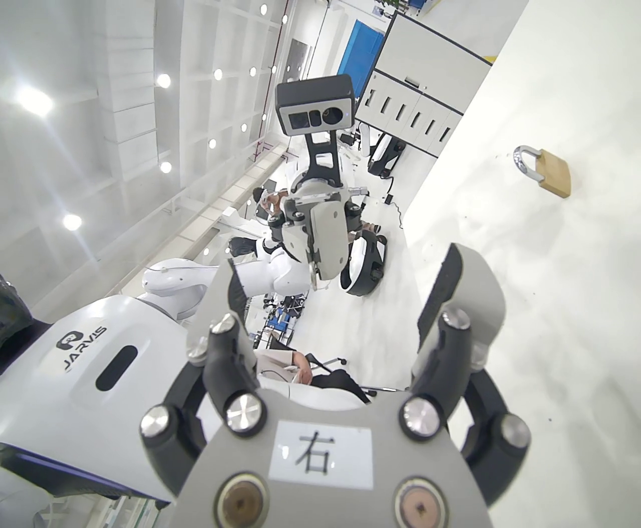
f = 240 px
1. Depth of the white table at <551, 300> from the viewer? Tell me briefly.
About 0.21 meters from the camera.
2. closer one? the surface at <263, 66> / the brass padlock at <549, 172>
Tell me briefly.
The brass padlock at <549, 172> is the nearer one.
3. what is distance of the surface at <363, 334> to the camera
Tell me briefly.
Roughly 2.42 meters from the viewpoint.
4. I'd like to know the distance between the surface at <263, 66> and the brass padlock at <549, 172>. Tell me briefly.
About 6.82 meters apart.
5. Is the surface at <374, 309> nearer the camera than the surface at <181, 161>, or is it the reverse? Tell me briefly.
the surface at <374, 309>
